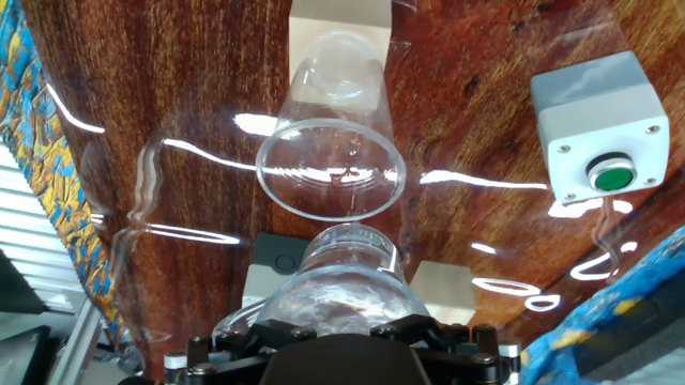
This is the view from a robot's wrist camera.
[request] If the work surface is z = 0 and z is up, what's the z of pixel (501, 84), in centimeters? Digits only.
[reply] 0.0
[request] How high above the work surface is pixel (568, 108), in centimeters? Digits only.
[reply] 4.6
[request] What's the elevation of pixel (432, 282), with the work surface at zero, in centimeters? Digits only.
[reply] 2.6
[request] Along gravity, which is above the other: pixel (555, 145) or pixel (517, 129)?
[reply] pixel (555, 145)
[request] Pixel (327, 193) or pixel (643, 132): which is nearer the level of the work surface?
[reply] pixel (643, 132)
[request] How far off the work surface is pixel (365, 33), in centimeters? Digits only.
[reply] 6.0
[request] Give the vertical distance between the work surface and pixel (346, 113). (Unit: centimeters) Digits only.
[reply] 14.0
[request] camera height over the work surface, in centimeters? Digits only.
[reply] 31.3
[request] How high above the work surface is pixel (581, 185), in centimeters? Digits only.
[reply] 7.4
